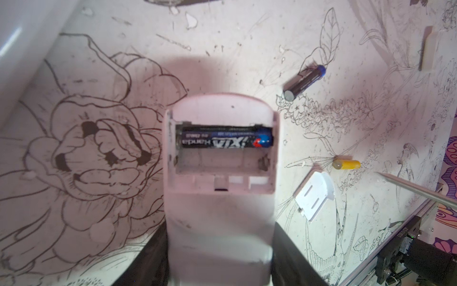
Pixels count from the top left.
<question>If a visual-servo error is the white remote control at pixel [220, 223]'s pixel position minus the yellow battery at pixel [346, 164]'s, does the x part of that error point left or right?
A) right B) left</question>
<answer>B) left</answer>
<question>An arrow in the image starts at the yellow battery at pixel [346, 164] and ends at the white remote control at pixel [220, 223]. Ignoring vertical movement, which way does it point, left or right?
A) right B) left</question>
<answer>B) left</answer>
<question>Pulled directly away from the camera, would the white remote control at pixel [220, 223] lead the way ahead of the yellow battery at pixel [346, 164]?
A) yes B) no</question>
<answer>B) no</answer>
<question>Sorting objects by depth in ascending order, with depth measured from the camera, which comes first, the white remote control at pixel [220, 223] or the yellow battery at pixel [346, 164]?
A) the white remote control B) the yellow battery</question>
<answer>A) the white remote control</answer>
